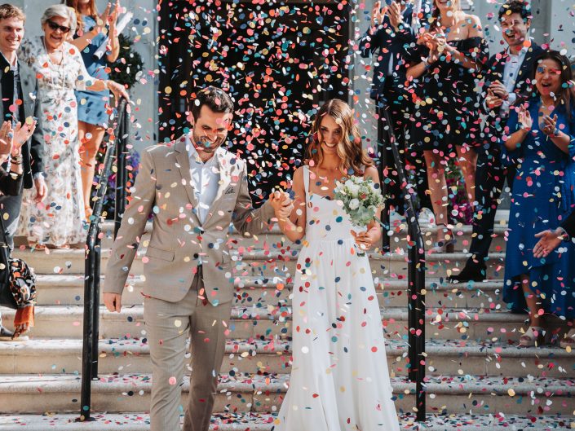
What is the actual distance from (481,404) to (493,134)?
7.35 ft

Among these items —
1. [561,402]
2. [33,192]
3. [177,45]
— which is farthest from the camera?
[177,45]

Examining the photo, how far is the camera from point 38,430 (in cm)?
469

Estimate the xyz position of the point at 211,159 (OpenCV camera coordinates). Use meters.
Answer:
(-0.41, -0.30, 4.34)

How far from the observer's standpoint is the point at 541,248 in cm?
496

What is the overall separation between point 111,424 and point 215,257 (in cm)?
134

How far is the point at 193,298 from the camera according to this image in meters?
4.19

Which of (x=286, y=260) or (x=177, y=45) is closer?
(x=286, y=260)

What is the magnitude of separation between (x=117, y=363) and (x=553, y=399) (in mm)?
2878

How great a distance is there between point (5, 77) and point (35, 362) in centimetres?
193

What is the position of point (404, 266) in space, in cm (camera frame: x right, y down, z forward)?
(92, 40, 635)

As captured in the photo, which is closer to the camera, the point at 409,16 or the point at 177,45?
the point at 409,16

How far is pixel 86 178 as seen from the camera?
675cm

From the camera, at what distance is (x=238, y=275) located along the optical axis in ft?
20.7

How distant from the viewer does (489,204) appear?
6.09 metres

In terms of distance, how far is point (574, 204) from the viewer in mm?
5621

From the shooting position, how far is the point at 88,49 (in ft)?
22.8

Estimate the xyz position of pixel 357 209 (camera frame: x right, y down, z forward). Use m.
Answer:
(0.38, -0.03, 4.38)

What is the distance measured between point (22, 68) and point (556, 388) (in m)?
4.23

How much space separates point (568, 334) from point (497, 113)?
1789mm

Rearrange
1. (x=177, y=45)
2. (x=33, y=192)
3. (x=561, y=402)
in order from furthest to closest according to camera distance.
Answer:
(x=177, y=45), (x=33, y=192), (x=561, y=402)

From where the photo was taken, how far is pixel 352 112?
4.76 metres

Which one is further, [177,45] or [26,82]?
[177,45]
